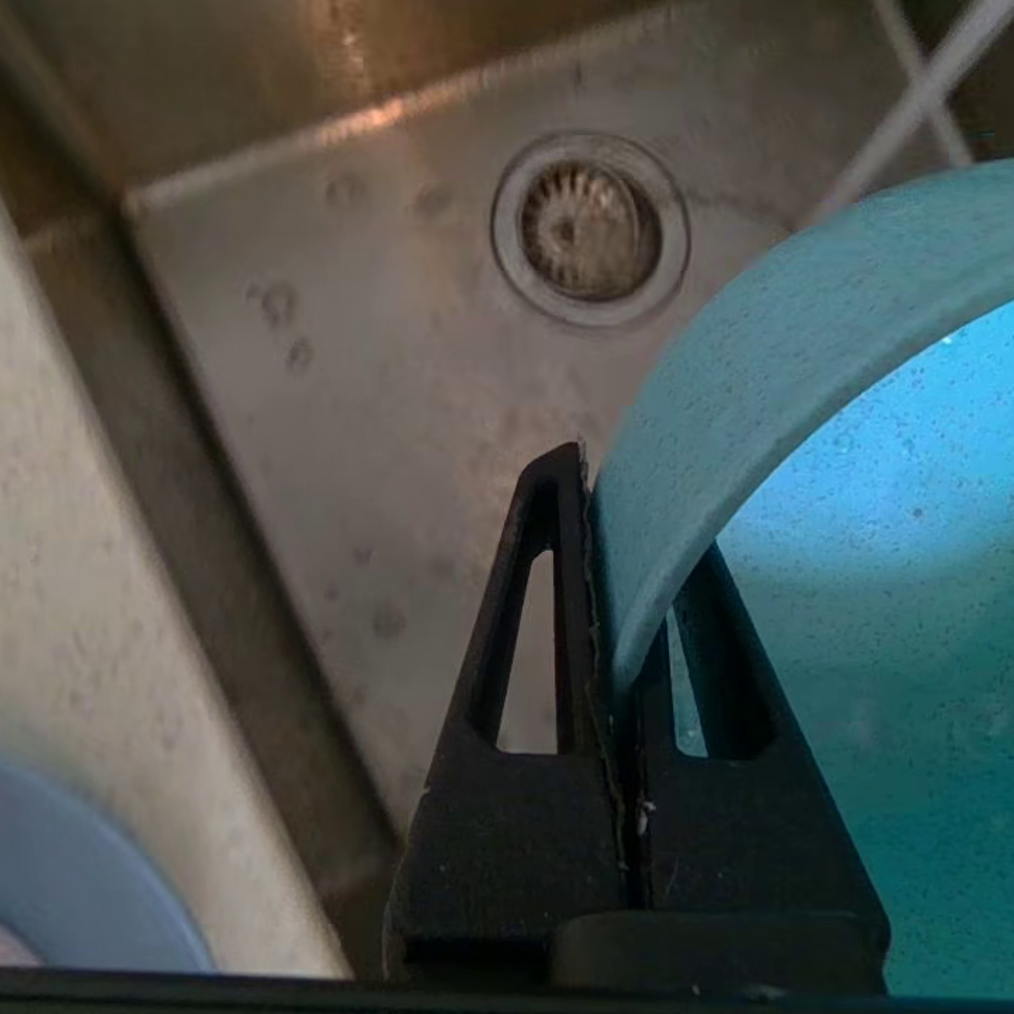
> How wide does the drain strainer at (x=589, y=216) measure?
Roughly 11.3 cm.
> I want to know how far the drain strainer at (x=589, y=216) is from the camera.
About 51.3 cm from the camera.
